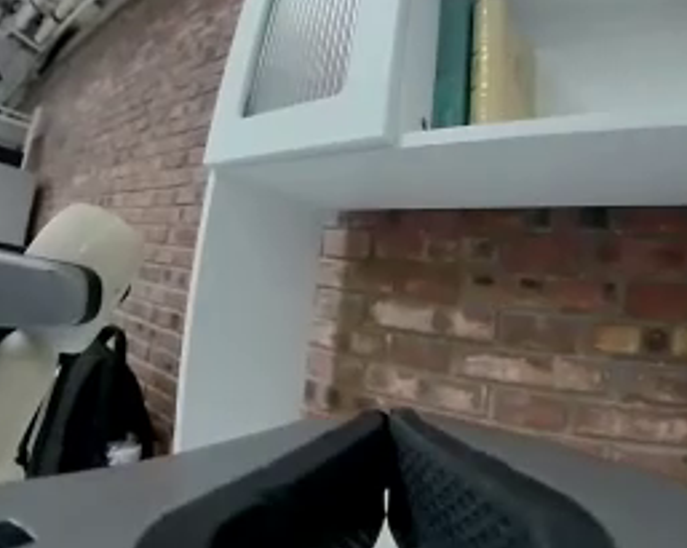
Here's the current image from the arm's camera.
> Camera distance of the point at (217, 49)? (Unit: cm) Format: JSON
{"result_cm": 122.6}
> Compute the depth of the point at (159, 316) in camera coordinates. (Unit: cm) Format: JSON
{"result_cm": 122.6}
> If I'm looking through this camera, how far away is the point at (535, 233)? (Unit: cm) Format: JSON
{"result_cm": 59.5}
